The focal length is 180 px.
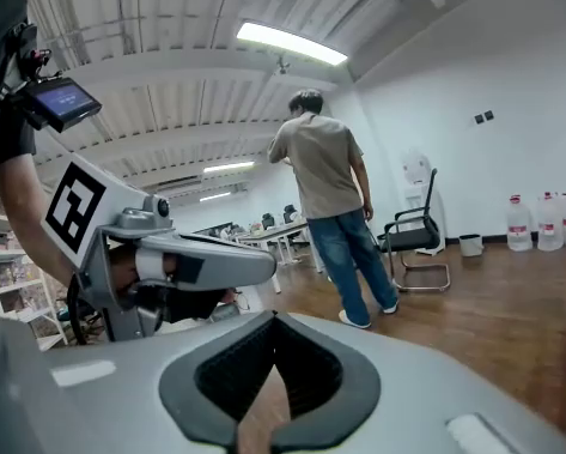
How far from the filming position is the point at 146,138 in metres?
2.295

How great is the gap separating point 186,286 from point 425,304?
150.8 centimetres

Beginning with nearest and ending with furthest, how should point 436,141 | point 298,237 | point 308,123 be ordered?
point 308,123 < point 436,141 < point 298,237

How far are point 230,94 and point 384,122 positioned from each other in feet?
7.093

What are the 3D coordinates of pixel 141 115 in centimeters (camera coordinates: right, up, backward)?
(-197.8, 157.5, -190.4)

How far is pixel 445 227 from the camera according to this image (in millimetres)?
1740

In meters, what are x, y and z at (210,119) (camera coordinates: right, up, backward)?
(-1.205, 1.797, -2.619)

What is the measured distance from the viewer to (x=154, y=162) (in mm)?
3264

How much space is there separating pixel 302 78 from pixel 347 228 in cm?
199.6

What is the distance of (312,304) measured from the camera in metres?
1.620

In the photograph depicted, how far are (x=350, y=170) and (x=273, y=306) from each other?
1477 millimetres

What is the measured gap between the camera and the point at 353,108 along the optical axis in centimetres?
213.6

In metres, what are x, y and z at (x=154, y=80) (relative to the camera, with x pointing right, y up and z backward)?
(-1.237, 1.429, -1.239)

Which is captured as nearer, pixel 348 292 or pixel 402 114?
pixel 348 292

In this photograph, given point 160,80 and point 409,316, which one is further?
point 160,80

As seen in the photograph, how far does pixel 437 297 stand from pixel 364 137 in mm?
2054

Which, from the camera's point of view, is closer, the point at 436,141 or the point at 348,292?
the point at 348,292

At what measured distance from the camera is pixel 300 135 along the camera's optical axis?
0.995 metres

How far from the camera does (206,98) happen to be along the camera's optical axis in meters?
2.131

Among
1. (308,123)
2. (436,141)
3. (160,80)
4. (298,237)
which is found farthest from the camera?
(298,237)

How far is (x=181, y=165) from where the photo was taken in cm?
384.8

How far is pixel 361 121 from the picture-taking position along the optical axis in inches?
83.43

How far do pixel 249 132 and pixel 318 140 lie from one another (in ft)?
8.405
